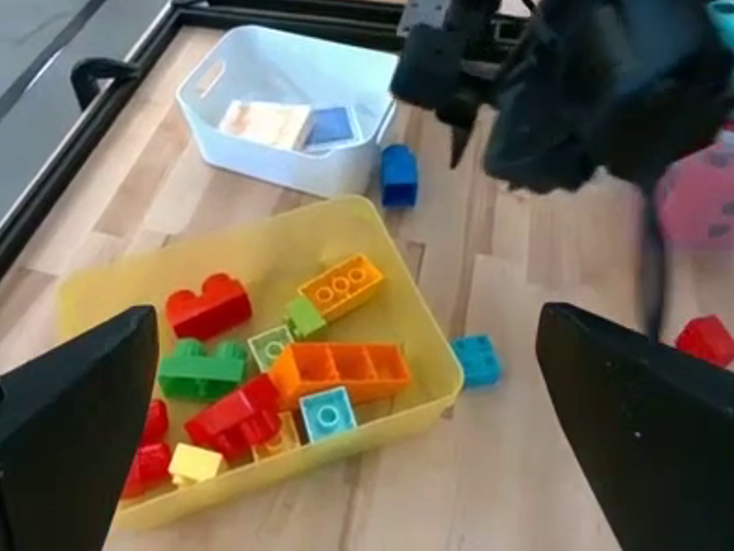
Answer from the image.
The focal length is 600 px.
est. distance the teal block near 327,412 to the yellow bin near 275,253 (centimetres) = 15.6
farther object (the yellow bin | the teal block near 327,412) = yellow bin
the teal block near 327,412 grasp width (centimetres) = 3.3
